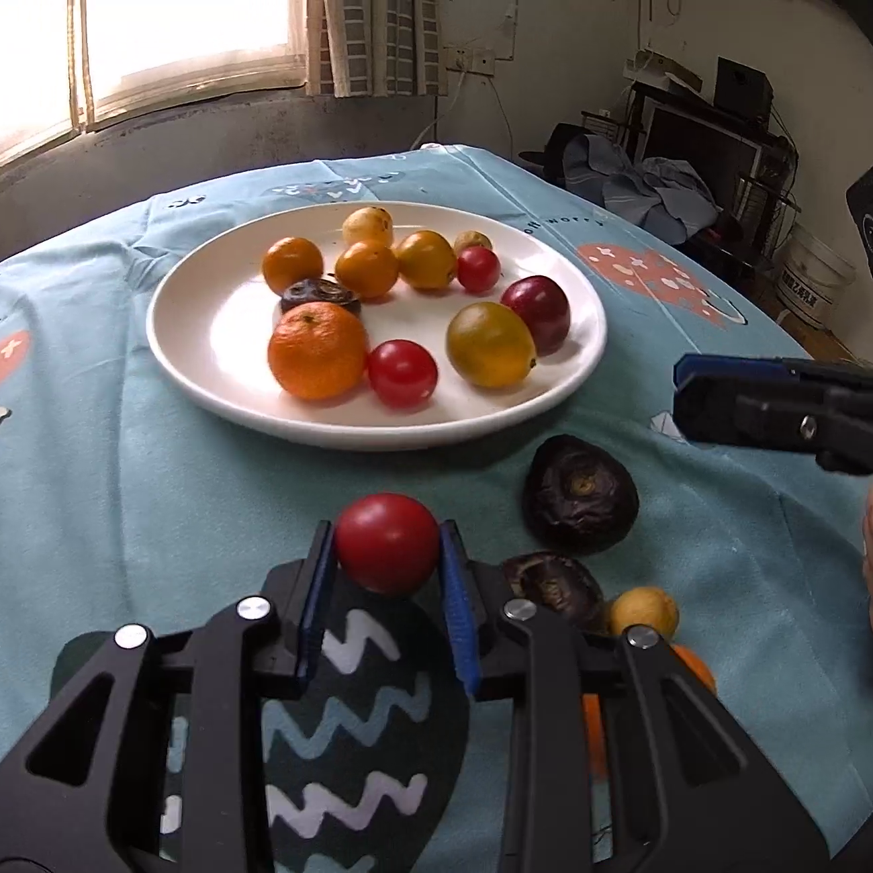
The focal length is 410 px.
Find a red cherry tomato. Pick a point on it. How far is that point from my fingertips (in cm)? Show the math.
Where the fingertips would meet: pixel (383, 534), depth ≈ 13.1 cm
Red cherry tomato: pixel (386, 542), depth ≈ 10.6 cm
Ahead = object depth - fingertip depth = 10.6 - 13.1 = -2.5 cm
Right of the fingertips ≈ 0.1 cm
Down from the fingertips ≈ -0.4 cm
Distance = √(ahead² + right² + down²) = √((-2.5)² + 0.1² + (-0.4)²) = 2.5 cm
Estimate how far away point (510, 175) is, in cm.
44.8
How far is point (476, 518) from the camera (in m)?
0.149
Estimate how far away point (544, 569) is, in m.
0.119
